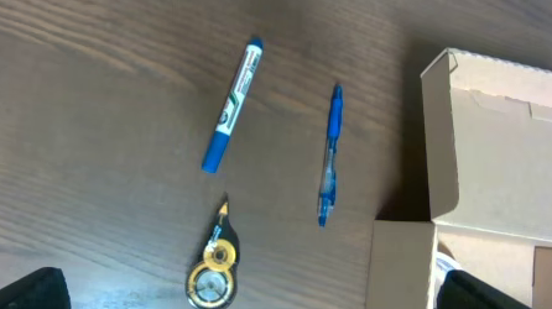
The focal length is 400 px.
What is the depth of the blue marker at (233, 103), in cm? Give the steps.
True size ≈ 14.0 cm
Edge pixels: (208, 170), (258, 39)
Size in the image = √((258 - 208)² + (170 - 39)²) = 140 px
Distance = focal length × true size / size in the image = 400 × 14.0 / 140 = 40.0 cm
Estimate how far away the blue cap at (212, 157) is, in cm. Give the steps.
True size ≈ 3.9 cm
Edge pixels: (207, 172), (222, 133)
Size in the image = √((222 - 207)² + (172 - 133)²) = 42 px
Distance = focal length × true size / size in the image = 400 × 3.9 / 42 = 37.1 cm
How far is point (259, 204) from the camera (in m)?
0.39
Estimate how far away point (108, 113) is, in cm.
37.7
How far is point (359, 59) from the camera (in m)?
0.43
